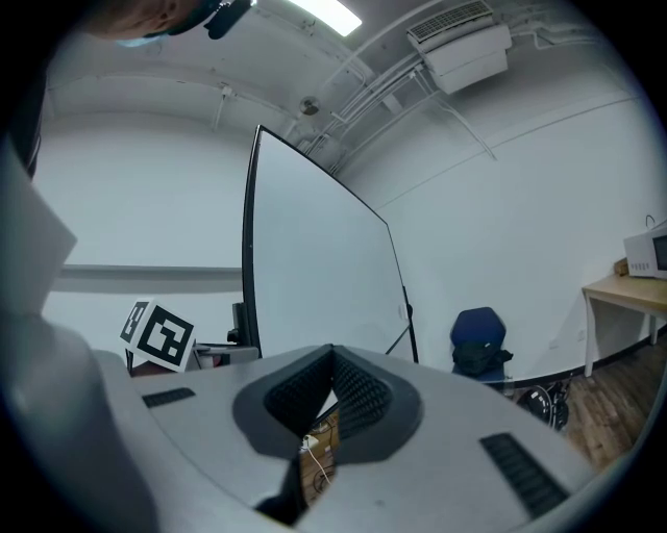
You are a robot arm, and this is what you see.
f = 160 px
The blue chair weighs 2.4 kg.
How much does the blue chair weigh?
The blue chair weighs 2.4 kg.

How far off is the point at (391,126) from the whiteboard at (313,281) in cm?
~241.2 centimetres

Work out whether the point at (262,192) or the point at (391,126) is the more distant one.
the point at (391,126)

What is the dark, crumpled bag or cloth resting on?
It is resting on the blue chair.

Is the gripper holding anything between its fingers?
No, the gripper doesn't appear to be holding anything.

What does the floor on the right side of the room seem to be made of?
Wood or wood-look planks

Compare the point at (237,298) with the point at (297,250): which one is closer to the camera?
the point at (297,250)

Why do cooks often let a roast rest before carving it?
Resting helps the meat keep more of its juices when it is cut.

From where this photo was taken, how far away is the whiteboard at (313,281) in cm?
~43.0 centimetres

